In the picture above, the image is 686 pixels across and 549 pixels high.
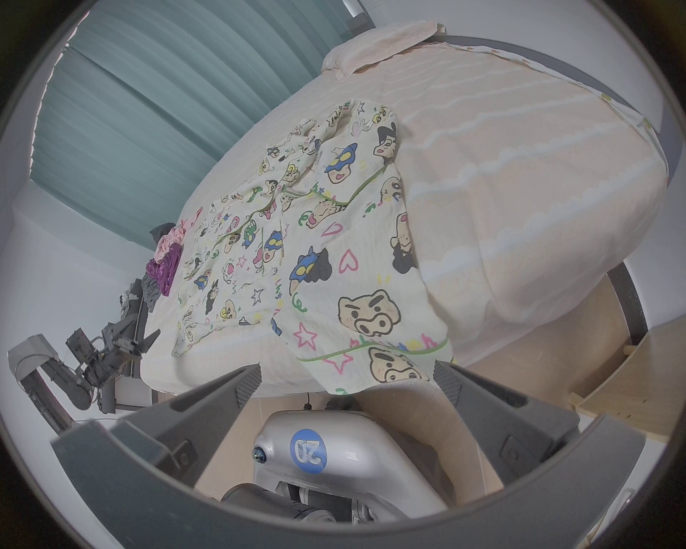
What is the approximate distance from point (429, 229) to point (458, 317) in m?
0.077

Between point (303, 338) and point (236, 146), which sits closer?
point (303, 338)

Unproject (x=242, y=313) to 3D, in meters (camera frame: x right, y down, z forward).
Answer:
(-0.139, 0.054, 0.235)

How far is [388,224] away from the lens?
0.162 metres

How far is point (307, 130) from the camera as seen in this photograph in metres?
0.363

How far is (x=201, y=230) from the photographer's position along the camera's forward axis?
0.484m

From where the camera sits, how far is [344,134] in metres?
0.261

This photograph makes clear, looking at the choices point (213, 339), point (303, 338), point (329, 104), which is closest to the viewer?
point (303, 338)

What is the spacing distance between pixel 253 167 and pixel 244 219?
0.847 ft

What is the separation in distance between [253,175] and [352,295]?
45.2 centimetres

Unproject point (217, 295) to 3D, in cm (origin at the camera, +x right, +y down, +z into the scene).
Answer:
(-22.4, 3.6, 29.1)

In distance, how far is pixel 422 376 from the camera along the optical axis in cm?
12.8

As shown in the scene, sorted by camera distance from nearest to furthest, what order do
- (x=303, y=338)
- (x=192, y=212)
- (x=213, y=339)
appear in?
(x=303, y=338)
(x=213, y=339)
(x=192, y=212)

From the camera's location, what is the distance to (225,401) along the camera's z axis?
0.056m

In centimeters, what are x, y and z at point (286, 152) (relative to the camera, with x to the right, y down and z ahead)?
(-12.9, -27.9, 36.4)

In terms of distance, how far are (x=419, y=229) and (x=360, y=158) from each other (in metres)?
0.114

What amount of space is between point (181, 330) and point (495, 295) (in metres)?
0.561

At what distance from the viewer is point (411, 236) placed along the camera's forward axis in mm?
155

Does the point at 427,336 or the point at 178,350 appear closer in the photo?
the point at 427,336

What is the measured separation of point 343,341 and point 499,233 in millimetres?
162

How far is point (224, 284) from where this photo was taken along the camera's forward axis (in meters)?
0.289

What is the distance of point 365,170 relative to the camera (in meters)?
0.187
